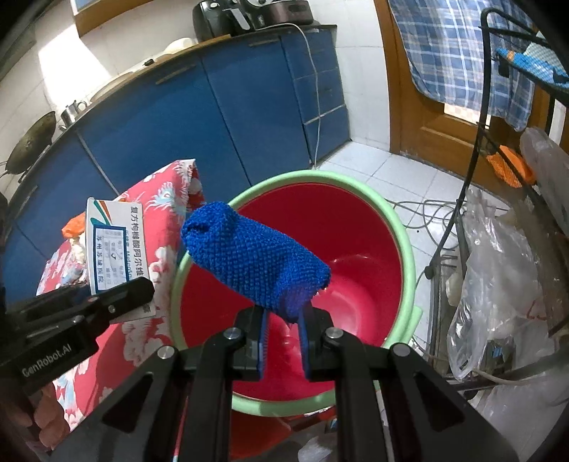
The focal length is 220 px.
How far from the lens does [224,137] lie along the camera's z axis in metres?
0.755

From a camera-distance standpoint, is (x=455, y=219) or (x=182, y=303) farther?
(x=455, y=219)

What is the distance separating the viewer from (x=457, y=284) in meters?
0.443

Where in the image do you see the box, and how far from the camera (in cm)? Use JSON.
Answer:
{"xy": [116, 248], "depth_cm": 12.3}

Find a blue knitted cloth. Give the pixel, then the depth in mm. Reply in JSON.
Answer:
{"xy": [254, 265], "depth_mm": 89}

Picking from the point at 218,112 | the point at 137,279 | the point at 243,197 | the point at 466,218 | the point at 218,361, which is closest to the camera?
the point at 218,361

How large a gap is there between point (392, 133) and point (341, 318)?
3.631 feet

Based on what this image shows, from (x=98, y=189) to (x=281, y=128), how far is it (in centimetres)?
78.8

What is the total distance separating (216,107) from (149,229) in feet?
2.048

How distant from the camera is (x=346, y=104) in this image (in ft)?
3.657

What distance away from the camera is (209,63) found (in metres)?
0.553

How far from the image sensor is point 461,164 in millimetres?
814

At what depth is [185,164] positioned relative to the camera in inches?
15.33

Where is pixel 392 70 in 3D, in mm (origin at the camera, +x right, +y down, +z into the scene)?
(536, -813, 742)

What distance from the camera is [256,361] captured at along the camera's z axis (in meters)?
0.068

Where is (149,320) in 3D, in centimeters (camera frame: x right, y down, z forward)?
(-11.7, 7.5, 15.6)

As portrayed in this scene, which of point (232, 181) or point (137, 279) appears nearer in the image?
point (137, 279)

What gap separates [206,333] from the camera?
8.89 inches

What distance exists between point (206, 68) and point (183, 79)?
0.309 ft
